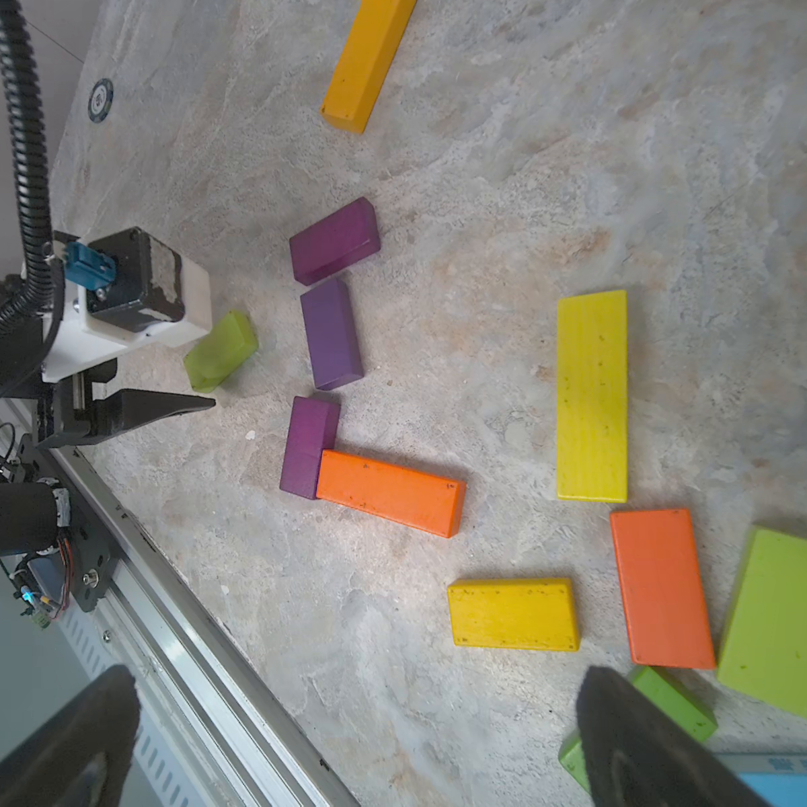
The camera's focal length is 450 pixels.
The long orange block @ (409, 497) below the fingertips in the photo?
no
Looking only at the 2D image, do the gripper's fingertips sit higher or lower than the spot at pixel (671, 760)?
higher
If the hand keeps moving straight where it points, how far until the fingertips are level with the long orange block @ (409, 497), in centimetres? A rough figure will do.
15 centimetres
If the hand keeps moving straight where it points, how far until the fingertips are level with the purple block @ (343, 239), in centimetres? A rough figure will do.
25 centimetres
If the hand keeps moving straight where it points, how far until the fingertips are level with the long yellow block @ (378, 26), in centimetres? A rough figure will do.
29 centimetres
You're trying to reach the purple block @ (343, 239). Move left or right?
left
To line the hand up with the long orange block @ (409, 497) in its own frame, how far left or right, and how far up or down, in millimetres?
right 28 millimetres / down 60 millimetres
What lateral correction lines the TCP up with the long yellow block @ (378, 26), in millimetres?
right 11 millimetres
